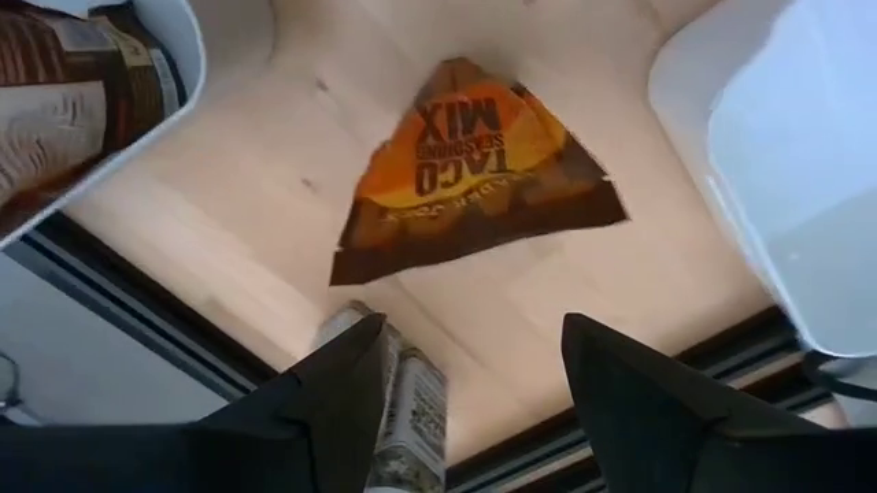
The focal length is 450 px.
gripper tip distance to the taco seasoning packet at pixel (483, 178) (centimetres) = 4.8
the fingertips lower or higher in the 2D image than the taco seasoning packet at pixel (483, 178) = lower
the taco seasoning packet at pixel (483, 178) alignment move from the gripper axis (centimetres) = right 0.2 / up 3.0
